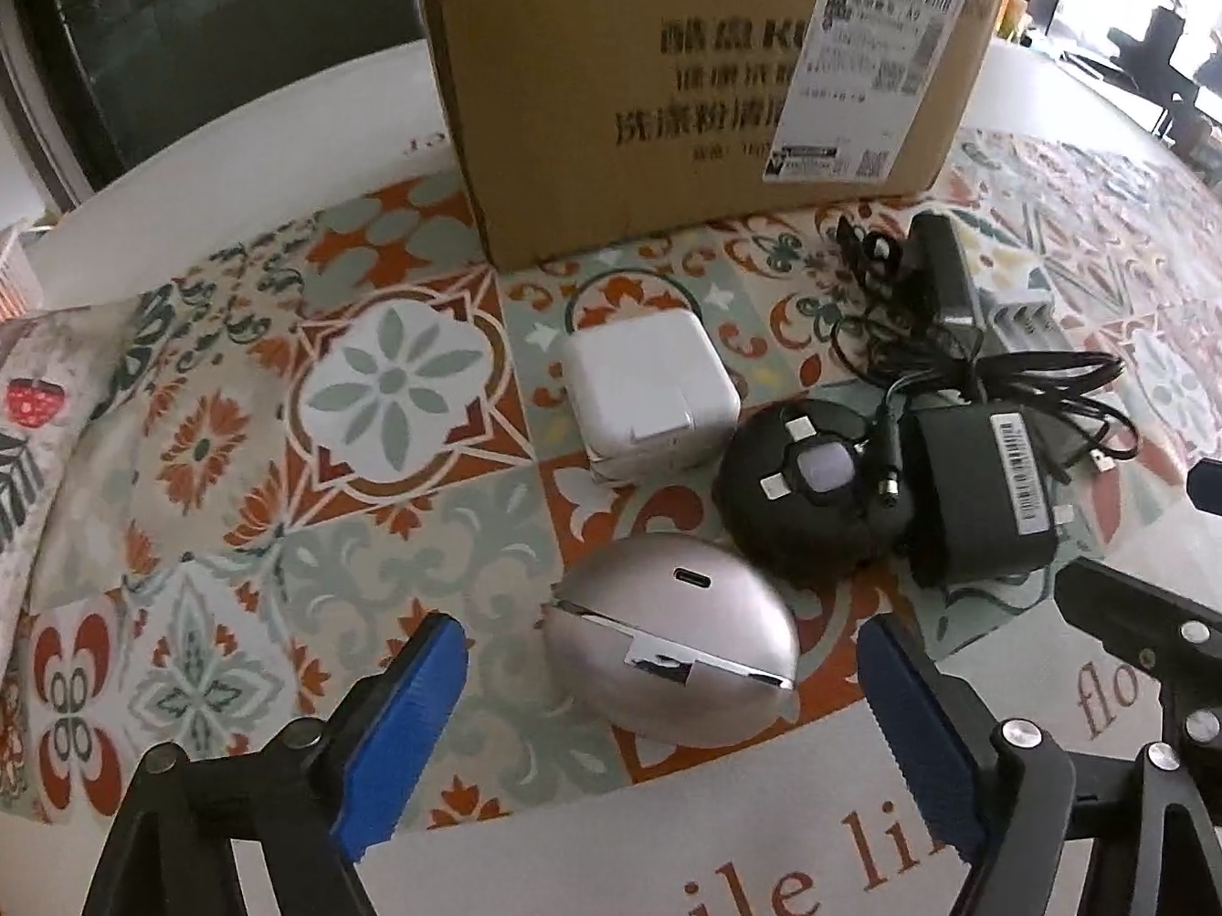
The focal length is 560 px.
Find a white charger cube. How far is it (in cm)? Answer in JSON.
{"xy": [650, 394], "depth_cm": 15.5}
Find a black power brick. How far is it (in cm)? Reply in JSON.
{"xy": [988, 499], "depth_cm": 14.2}
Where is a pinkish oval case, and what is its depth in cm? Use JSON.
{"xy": [668, 654], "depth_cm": 12.1}
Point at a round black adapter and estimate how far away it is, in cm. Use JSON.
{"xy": [805, 489], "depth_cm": 14.4}
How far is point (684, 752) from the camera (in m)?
0.138
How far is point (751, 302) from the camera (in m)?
0.211
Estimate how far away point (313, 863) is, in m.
0.045
